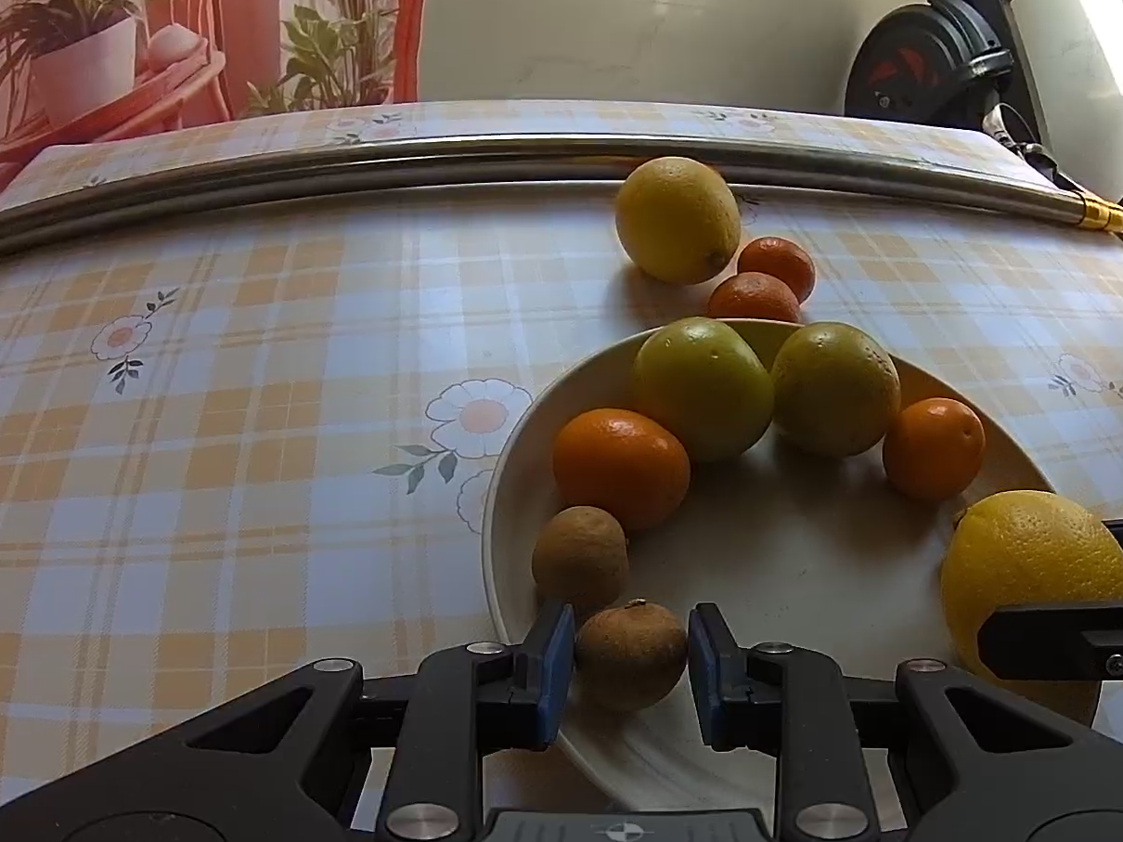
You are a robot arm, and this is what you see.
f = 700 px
would the yellow lemon at (677, 221) be more than 40mm across

Yes

Please estimate how far the small brown fruit at (631, 653) lies from the white plate at (806, 552).

Around 93mm, point to point.

